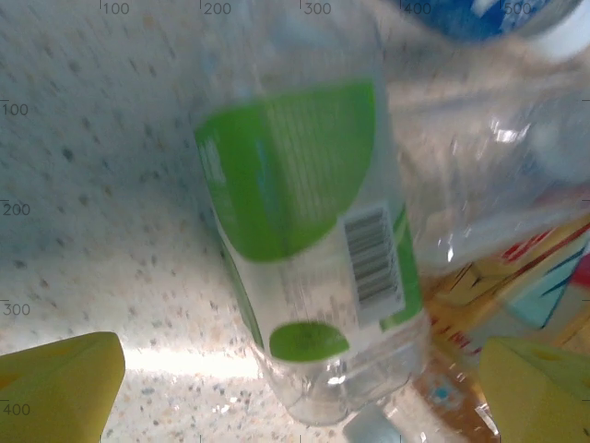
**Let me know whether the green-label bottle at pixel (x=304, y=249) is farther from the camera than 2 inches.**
Yes.

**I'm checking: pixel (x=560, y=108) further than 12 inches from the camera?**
No.

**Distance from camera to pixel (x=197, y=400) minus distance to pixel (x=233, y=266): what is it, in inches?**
Pixel (x=197, y=400) is farther by 1.4 inches.

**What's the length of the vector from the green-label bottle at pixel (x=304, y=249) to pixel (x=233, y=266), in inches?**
Looks like 1.1 inches.

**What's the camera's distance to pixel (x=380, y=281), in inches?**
Estimated at 4.0 inches.

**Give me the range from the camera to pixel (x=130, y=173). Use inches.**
Around 5.0 inches.

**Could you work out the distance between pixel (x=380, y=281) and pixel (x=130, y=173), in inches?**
roughly 3.7 inches

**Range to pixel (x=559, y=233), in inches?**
Roughly 6.0 inches.

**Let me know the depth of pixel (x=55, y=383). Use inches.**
I'd estimate 2.7 inches.

